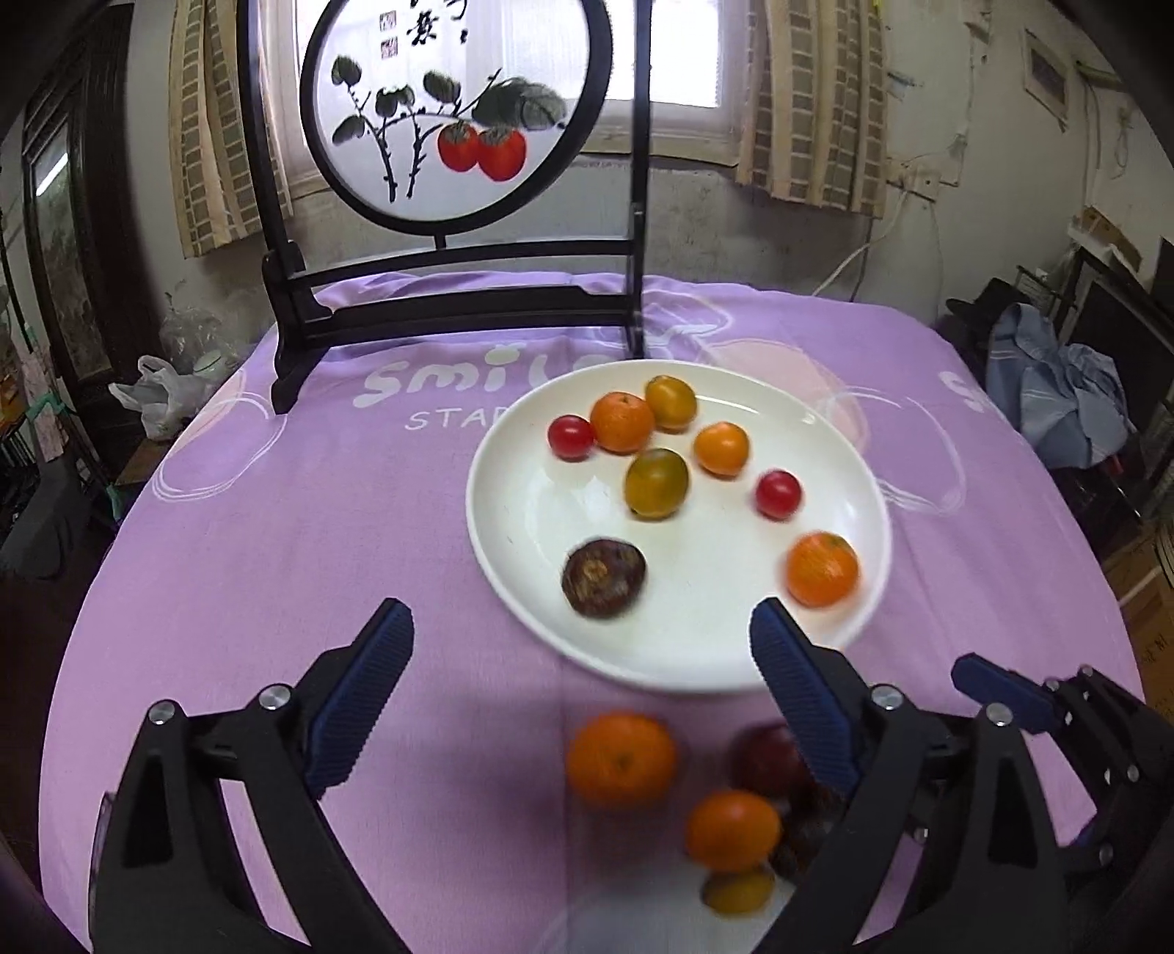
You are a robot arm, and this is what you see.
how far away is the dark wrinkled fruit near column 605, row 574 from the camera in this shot The depth is 214 mm.
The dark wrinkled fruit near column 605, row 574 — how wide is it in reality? Around 39 mm, I'd say.
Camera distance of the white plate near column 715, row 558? The camera is 249 mm from the white plate near column 715, row 558.
